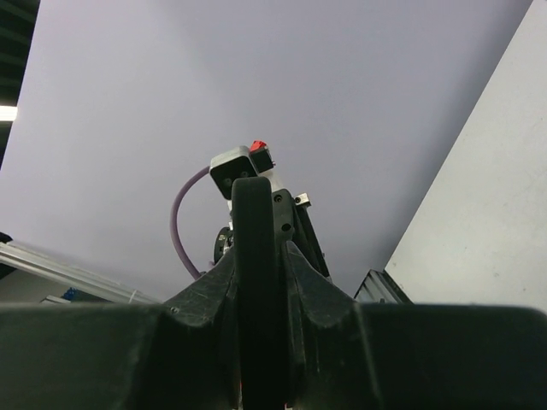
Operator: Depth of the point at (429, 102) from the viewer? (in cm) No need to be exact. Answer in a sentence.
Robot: The point at (429, 102) has a depth from the camera of 77 cm.
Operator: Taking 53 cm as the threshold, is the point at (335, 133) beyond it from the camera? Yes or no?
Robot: yes
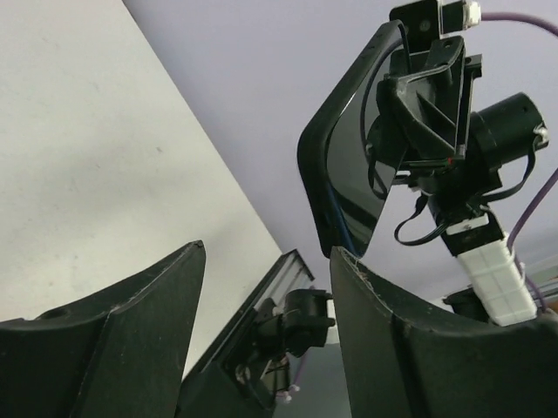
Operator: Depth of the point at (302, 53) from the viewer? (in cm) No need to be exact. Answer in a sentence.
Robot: The point at (302, 53) has a depth from the camera of 72 cm.
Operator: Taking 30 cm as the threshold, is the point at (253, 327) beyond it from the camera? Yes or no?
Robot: yes
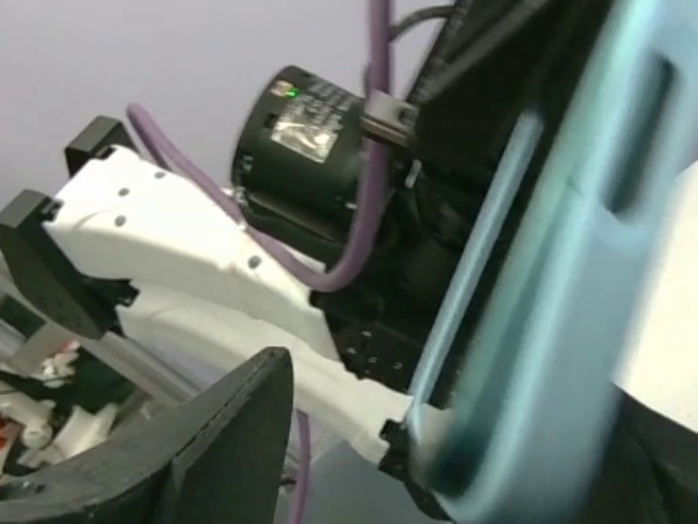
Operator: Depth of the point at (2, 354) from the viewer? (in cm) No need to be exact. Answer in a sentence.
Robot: The point at (2, 354) has a depth from the camera of 87 cm.
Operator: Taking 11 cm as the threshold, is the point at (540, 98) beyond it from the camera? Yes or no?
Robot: yes
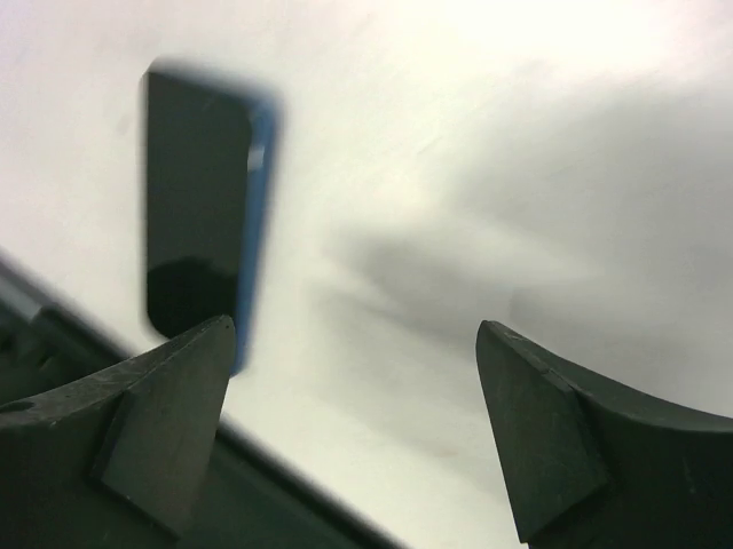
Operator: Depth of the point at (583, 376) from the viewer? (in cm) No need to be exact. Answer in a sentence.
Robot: The point at (583, 376) has a depth from the camera of 10 cm.
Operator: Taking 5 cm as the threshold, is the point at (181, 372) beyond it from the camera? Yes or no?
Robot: yes
